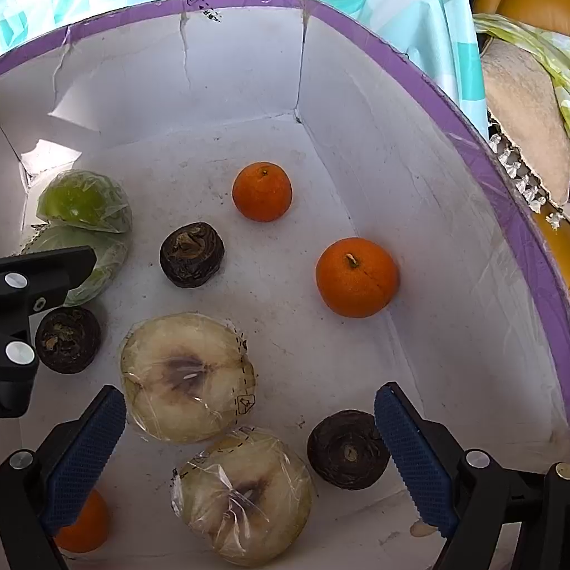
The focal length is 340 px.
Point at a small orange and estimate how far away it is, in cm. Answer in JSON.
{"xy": [356, 273], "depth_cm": 16.7}
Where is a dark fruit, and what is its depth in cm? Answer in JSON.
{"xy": [347, 449], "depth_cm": 14.4}
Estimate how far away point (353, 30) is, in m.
0.143
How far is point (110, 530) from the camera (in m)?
0.144
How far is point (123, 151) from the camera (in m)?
0.246
